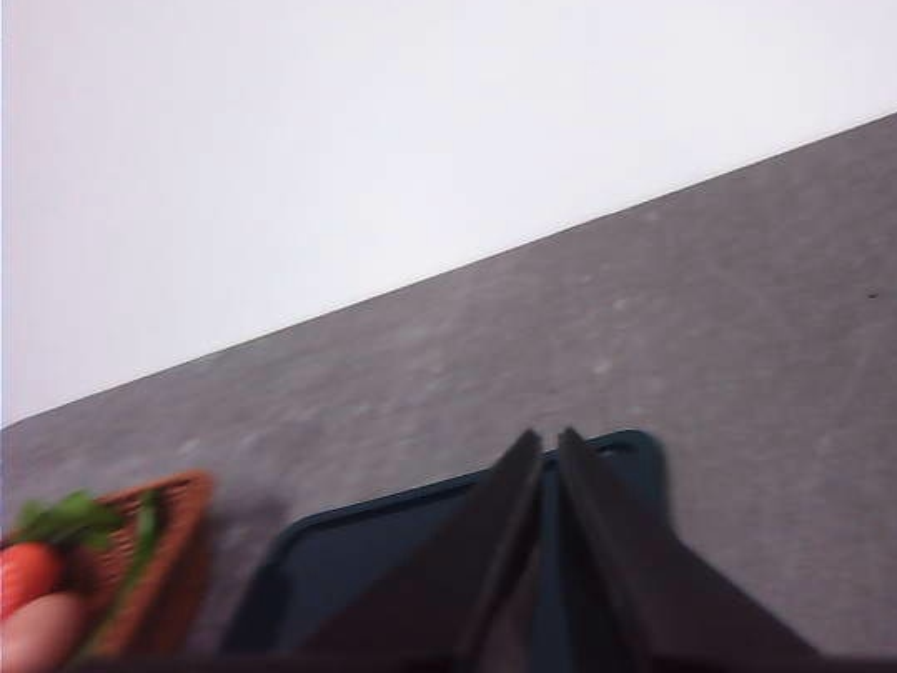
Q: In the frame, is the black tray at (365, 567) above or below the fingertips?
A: below
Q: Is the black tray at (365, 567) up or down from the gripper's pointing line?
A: down
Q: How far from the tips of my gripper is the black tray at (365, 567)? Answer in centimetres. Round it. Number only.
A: 37
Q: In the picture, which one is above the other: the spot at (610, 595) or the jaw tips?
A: the jaw tips
